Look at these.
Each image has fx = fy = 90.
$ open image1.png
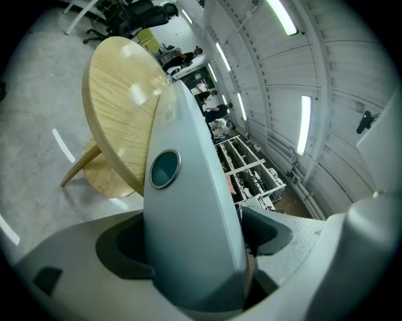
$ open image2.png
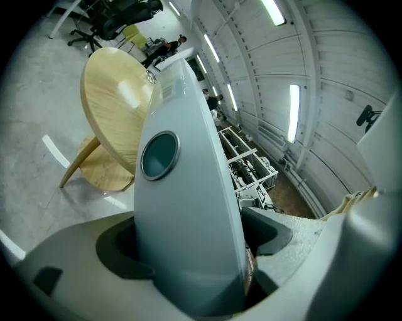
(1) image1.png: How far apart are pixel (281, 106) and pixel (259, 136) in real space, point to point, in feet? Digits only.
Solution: 5.9
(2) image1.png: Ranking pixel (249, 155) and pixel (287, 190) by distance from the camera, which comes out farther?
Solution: pixel (249, 155)
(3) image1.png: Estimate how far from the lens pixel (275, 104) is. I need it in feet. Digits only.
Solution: 6.7
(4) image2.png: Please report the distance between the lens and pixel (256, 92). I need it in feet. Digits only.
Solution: 7.4
